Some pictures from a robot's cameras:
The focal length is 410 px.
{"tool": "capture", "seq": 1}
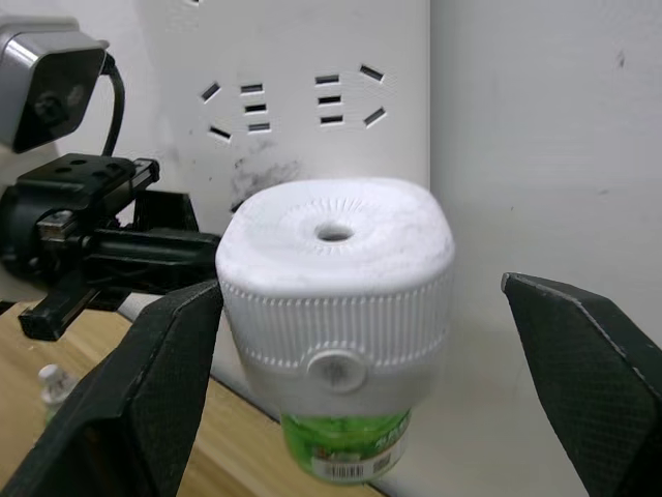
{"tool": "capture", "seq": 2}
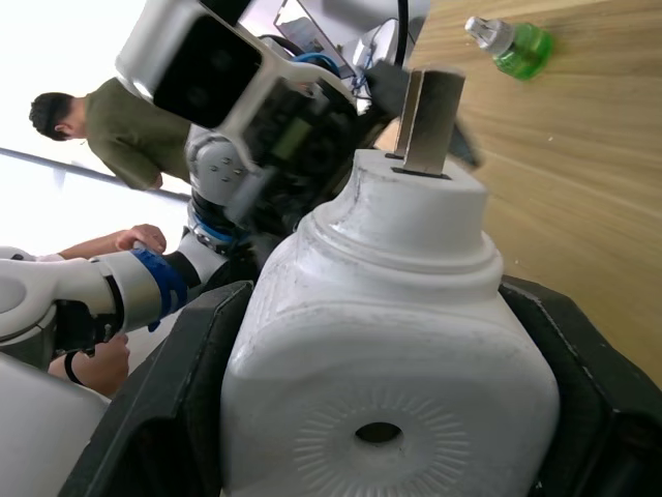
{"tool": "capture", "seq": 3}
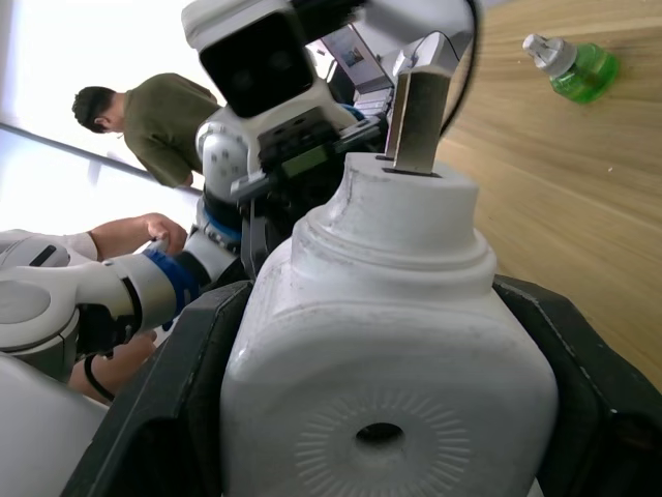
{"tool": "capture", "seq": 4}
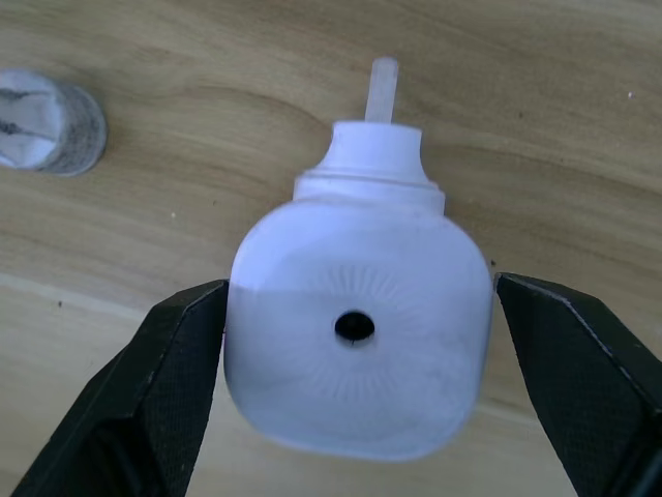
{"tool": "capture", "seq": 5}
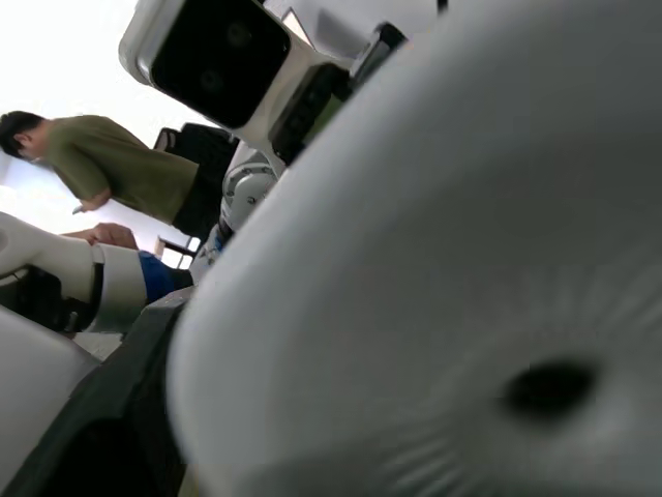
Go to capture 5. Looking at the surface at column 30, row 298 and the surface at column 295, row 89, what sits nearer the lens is the surface at column 295, row 89.
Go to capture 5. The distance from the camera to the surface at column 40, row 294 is 10.1 inches.
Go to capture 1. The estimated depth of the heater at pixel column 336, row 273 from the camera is 3.2 inches.
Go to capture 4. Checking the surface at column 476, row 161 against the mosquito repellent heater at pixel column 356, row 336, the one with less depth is the mosquito repellent heater at pixel column 356, row 336.
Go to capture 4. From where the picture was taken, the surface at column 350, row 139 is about 3.5 inches away.
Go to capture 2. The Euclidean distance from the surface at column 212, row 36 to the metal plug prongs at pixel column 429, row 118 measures 4.7 inches.
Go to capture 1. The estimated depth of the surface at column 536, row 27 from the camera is 5.0 inches.
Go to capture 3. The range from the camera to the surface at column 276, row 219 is 7.5 inches.
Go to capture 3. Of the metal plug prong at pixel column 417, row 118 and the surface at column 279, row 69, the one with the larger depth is the surface at column 279, row 69.
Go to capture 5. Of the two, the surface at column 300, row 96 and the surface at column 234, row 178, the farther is the surface at column 234, row 178.
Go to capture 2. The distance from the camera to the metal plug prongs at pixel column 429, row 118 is 2.6 inches.
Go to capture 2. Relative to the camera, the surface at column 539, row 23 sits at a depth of 14.4 inches.
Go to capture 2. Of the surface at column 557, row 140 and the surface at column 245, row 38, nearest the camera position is the surface at column 245, row 38.
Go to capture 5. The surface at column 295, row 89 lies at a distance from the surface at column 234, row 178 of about 4.2 inches.
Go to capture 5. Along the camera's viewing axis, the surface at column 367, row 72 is 5.1 inches out.
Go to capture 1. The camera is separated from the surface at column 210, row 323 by 3.5 inches.
